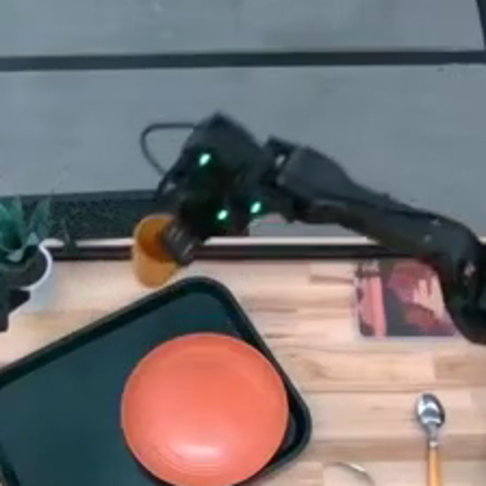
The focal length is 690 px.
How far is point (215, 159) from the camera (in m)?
0.788
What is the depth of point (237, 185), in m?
0.834
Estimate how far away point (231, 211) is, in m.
0.854
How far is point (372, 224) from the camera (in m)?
0.756
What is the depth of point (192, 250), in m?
0.874
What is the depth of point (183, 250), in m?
0.865
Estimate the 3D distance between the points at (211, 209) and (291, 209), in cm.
14.1
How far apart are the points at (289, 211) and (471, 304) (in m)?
0.224
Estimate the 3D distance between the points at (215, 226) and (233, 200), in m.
0.065
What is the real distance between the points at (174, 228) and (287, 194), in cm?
16.7
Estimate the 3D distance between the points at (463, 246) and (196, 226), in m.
0.332
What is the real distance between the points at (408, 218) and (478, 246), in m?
0.084
